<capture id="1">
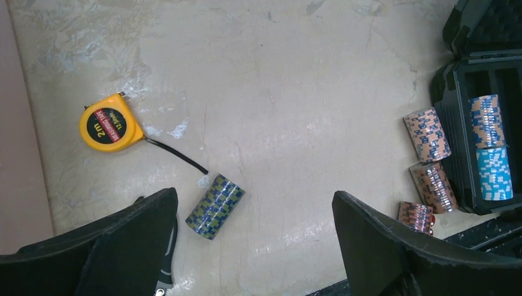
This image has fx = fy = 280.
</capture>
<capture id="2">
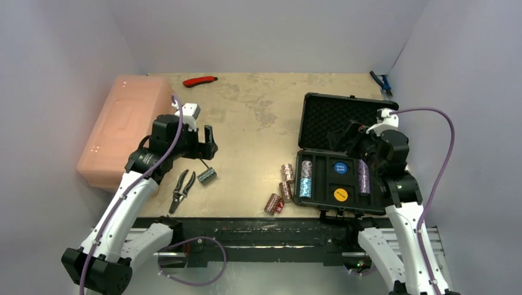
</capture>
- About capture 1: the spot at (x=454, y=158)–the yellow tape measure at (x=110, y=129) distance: 17 in
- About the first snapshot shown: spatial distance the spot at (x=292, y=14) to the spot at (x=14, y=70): 13 in
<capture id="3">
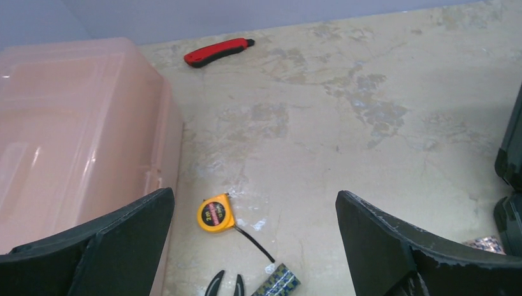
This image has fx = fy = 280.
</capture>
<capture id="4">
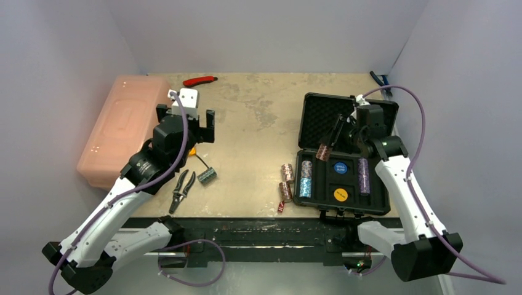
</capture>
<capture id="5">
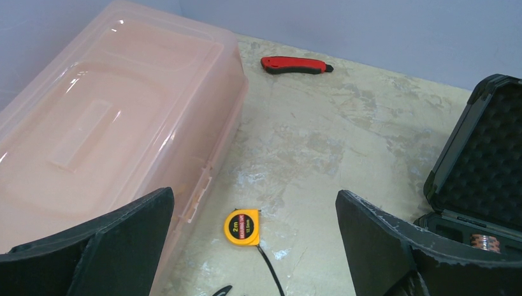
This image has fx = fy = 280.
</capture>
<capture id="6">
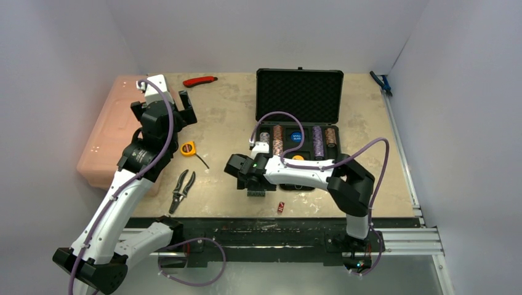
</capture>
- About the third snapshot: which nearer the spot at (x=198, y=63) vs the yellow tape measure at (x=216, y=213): the yellow tape measure at (x=216, y=213)
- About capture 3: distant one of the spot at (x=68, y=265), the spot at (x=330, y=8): the spot at (x=330, y=8)
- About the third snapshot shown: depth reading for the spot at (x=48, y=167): 12 in
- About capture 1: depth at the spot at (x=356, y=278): 4 in
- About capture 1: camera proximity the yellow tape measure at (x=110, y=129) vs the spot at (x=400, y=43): the yellow tape measure at (x=110, y=129)
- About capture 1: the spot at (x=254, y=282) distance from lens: 14 in
